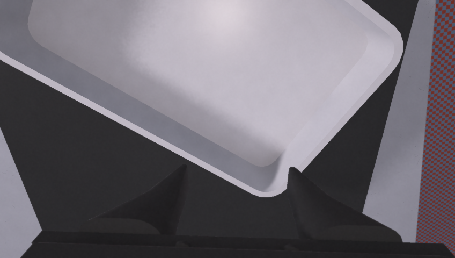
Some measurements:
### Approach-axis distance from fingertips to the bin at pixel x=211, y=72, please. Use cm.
16.7 centimetres

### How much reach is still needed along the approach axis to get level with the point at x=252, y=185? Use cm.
12.4 centimetres

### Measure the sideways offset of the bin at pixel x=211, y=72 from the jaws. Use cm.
2.9 centimetres left

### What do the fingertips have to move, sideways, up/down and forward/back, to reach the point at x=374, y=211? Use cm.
18.4 centimetres right, 17.0 centimetres down, 17.6 centimetres forward

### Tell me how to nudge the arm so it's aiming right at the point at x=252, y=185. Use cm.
1.7 centimetres right, 9.5 centimetres down

